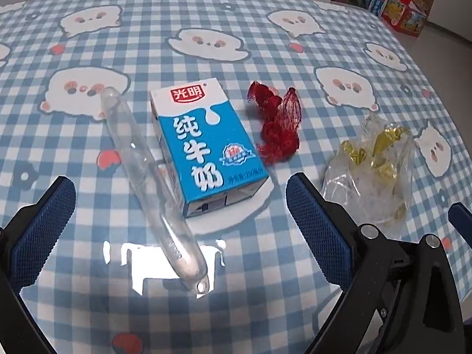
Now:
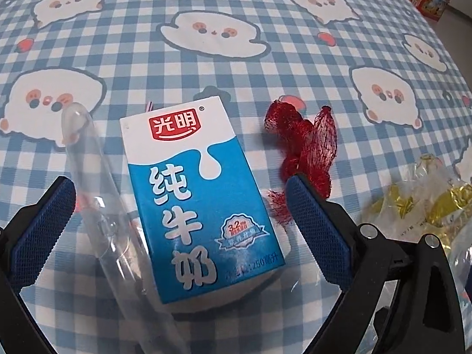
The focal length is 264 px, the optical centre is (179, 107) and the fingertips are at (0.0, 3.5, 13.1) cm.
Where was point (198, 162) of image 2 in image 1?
[205, 115]
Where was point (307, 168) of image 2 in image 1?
[280, 129]
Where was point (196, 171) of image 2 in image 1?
[204, 120]
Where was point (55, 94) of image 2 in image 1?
[90, 84]
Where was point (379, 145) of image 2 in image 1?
[339, 120]
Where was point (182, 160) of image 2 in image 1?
[194, 114]
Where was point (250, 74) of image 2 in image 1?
[236, 72]
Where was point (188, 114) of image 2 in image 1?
[196, 88]
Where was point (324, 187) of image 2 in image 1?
[294, 143]
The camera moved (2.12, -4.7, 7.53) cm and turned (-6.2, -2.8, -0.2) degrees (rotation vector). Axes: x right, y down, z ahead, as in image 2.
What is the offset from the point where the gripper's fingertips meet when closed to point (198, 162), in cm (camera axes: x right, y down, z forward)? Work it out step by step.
Match in image 1: (205, 115)
Lens distortion: small
With the camera's turn undone = (205, 115) rotated by (6.2, 2.8, 0.2) degrees = (218, 86)
Parallax in y = 86 - 162 = -76 px
Pixels from centre = 86 - 107 = -21 px
Depth = (focal length * move down - pixels from centre * move ahead) / parallax = (264 * (-4.7) - (-21) * 7.53) / (-76) = (-1240.8 - (-158.13)) / (-76) = -1082.67 / (-76) = 14.2 cm
Right of the camera = (x - centre x) * depth / focal length = (198 - 179) * 14.2 / 264 = 1.0 cm
Down from the camera = (y - centre y) * depth / focal length = (162 - 107) * 14.2 / 264 = 3.0 cm
From the fingertips = (right, down, depth) - fingertips = (1.0, 3.0, 14.2) - (0.0, 3.5, 13.1) = (1.0, -0.5, 1.1) cm
Would the fingertips close on that exact spot? maybe
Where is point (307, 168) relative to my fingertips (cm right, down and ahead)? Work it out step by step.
Match in image 1: (280, 129)
Lens distortion: too large to triangulate
Depth: about 16.0 cm
Right of the camera: about 8.7 cm
Down from the camera: about 4.2 cm
From the fingertips = (right, down, depth) - fingertips = (8.7, 4.2, 16.0) - (0.0, 3.5, 13.1) = (8.7, 0.7, 2.9) cm
Would the fingertips close on that exact spot? no
